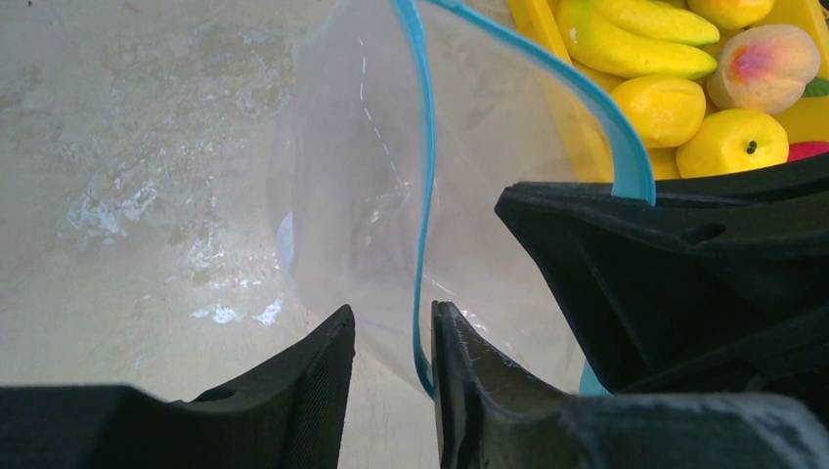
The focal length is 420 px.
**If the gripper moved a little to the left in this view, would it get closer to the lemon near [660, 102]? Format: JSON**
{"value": "no"}

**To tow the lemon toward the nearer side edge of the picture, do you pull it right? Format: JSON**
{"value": "yes"}

